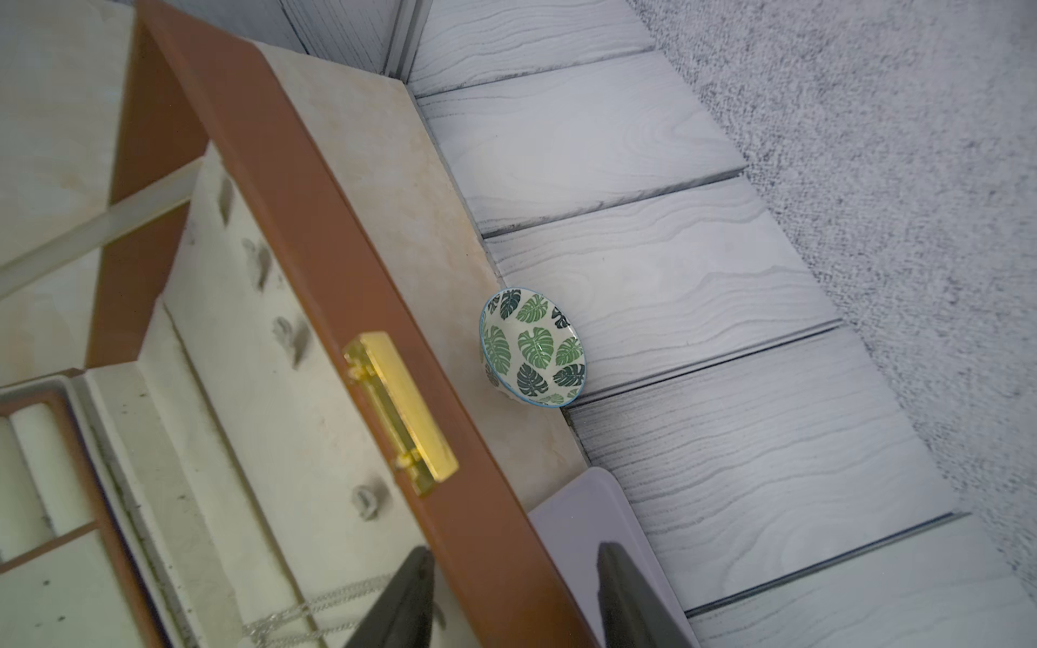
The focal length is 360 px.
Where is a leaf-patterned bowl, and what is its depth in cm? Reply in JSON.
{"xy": [534, 360], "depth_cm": 38.3}
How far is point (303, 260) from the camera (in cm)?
8.0
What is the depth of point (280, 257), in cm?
7.9
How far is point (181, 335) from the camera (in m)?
0.149
